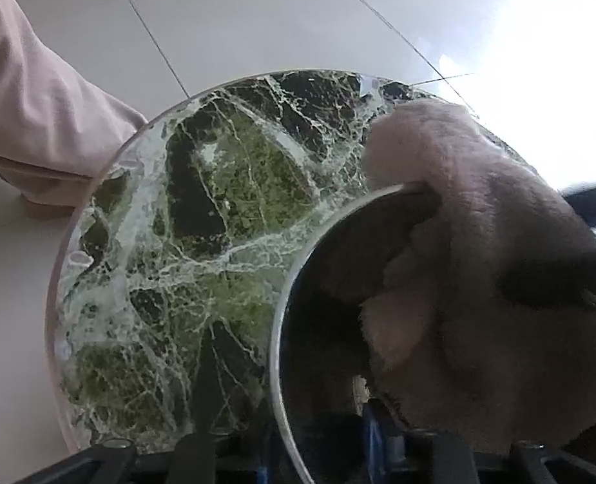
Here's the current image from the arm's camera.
Between the spot at pixel <138, 214> and the spot at pixel <502, 13>, how far is it? Give it in centimetres. A rough figure will do. Say it as you would aloud.
one hundred fifty-three centimetres

Give the depth of the spot at pixel <386, 452> relative to the camera. Give it in centimetres. A rough figure will do. Say it as you would aloud.
ten centimetres

how far between the spot at pixel <126, 167> and the spot at pixel <87, 3>
Give it in centimetres. A rough figure will do. Say it as you would aloud.
one hundred ten centimetres

Looking at this photo, is the spot at pixel <126, 167> or the spot at pixel <80, 390> farther from where the picture was taken?
the spot at pixel <126, 167>

Give the depth of the spot at pixel <502, 13> relative to the camera. Give it in centimetres. A rough figure will do. Say it as you would aloud.
one hundred thirty-four centimetres

